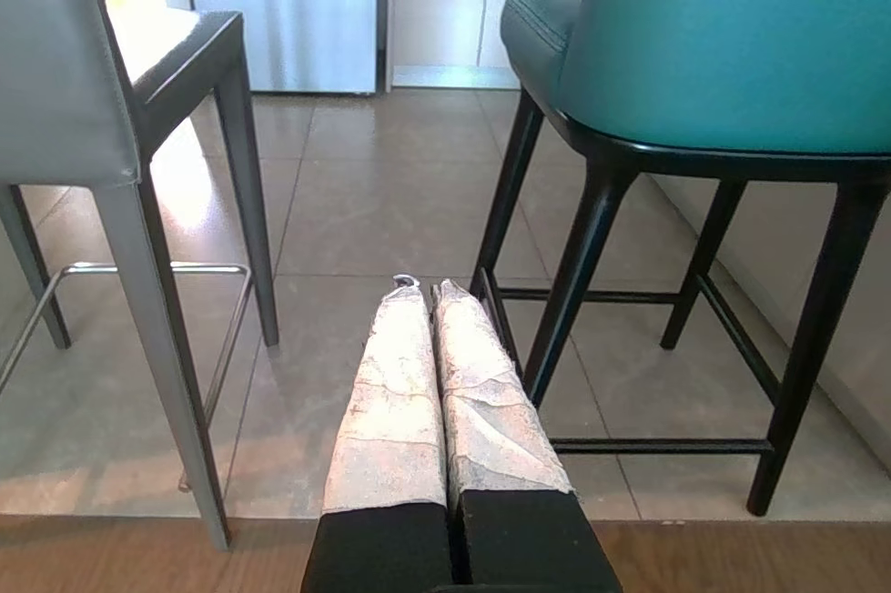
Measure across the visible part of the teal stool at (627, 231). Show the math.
True size ≈ 46.7 cm
Edges: (489, 215), (862, 258)
Apparent size = sqrt((862 - 489)^2 + (258 - 215)^2) = 375 px
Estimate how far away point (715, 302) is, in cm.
92.7
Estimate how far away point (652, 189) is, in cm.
161.6
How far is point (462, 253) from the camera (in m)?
1.372
